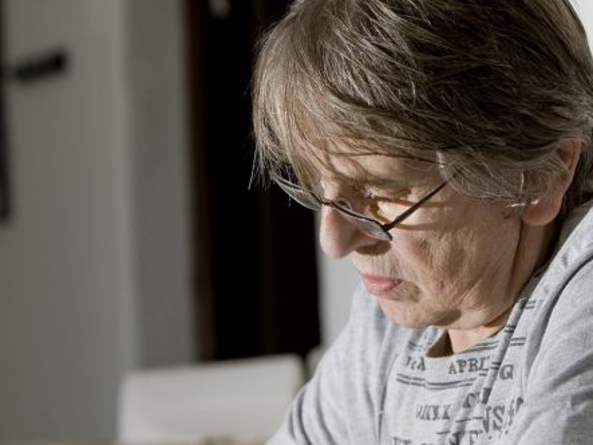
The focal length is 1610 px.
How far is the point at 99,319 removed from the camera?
4.19 metres

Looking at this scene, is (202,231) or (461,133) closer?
(461,133)

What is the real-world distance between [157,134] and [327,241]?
289cm

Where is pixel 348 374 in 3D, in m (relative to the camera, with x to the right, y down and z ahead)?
(0.05, 0.14, 1.44)

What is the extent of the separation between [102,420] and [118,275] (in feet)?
1.30

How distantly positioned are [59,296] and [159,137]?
0.57 meters

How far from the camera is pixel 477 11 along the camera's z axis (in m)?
1.17

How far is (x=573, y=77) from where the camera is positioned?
1.20 meters

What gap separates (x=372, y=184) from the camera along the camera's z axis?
1226 mm

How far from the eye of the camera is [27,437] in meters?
4.52

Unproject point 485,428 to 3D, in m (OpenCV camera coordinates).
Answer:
(0.15, 0.16, 1.24)

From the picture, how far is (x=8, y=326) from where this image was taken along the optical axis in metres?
4.65

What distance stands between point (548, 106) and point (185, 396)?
5.47 ft

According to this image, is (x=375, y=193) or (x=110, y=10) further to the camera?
(x=110, y=10)

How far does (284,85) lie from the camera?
4.09ft

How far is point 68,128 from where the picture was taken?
14.0 feet

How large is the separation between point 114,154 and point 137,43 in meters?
0.29

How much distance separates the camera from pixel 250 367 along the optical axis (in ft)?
9.02

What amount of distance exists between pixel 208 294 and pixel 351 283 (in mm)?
1315

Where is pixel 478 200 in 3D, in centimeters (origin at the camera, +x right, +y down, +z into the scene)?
(14, -2, 122)

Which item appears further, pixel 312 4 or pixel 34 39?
pixel 34 39
